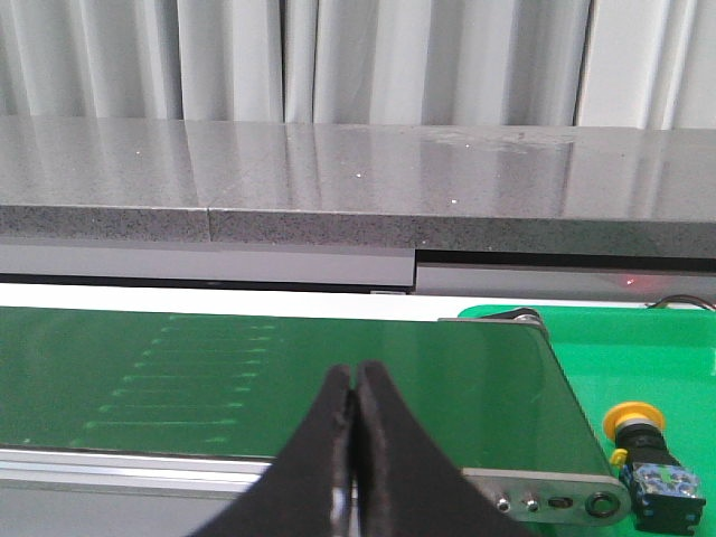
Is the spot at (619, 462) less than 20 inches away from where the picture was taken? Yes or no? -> Yes
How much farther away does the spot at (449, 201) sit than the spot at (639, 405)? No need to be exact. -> Approx. 10 inches
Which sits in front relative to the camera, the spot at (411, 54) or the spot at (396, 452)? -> The spot at (396, 452)
